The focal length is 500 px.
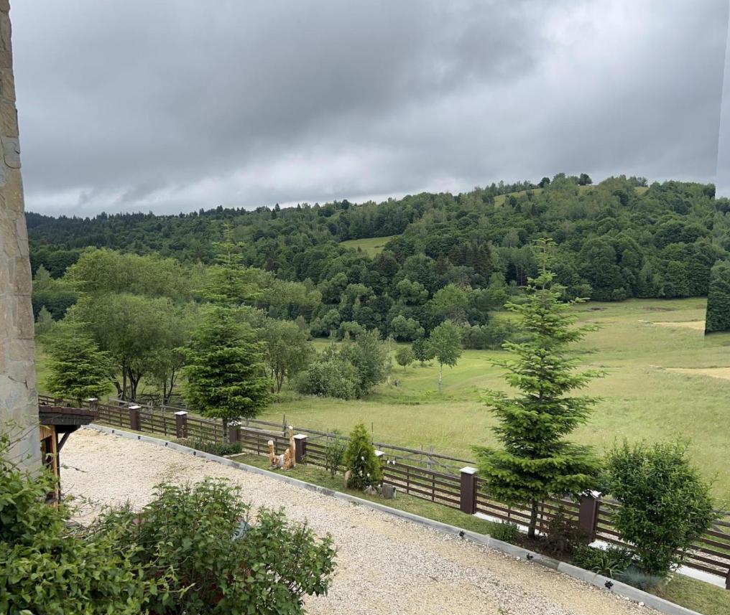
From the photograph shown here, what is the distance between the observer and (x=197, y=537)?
3.65 metres

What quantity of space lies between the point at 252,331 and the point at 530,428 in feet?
28.9

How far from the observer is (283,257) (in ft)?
235

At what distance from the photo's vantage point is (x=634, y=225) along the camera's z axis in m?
51.3

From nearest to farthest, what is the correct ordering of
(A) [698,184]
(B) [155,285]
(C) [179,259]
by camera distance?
(B) [155,285] < (A) [698,184] < (C) [179,259]

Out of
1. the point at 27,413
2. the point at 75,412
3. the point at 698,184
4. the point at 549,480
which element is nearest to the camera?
the point at 27,413

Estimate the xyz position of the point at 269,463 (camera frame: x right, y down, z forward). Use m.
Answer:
(-2.37, 3.88, 12.42)

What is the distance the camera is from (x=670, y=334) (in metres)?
34.5

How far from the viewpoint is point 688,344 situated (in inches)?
1187

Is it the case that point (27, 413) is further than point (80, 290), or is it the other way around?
point (80, 290)

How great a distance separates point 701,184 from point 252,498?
45.7 meters

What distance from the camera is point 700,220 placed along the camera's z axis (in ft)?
120

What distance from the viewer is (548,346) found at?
8589 mm

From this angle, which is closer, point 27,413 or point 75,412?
point 27,413

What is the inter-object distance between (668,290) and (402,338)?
2673 centimetres

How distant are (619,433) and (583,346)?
21.4 meters

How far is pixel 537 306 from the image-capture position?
8697 millimetres

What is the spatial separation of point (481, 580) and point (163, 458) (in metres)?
8.57

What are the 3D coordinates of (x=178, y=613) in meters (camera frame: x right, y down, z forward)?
(-1.41, 2.32, 3.78)

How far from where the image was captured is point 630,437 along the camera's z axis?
23.8 m

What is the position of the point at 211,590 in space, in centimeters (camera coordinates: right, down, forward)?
(-118, 219, 385)

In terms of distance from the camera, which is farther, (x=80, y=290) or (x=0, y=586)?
(x=80, y=290)

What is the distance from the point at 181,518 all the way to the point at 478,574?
5.07 m
